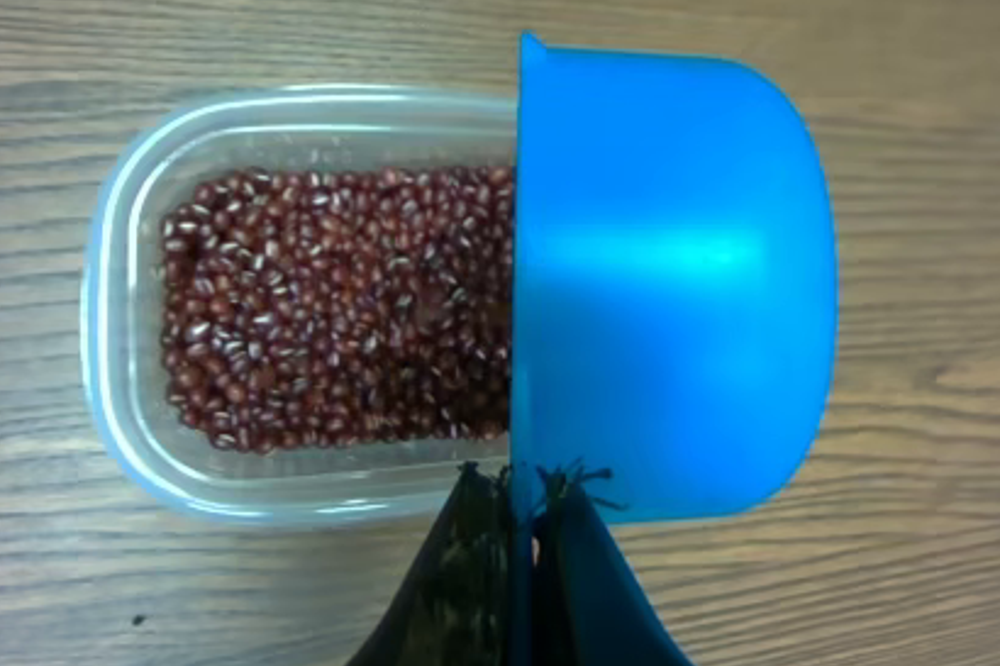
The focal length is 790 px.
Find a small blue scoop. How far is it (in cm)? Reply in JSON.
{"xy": [674, 223], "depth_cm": 10.7}
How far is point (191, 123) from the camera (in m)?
0.209
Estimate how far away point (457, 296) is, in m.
0.270
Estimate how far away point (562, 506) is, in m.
0.082
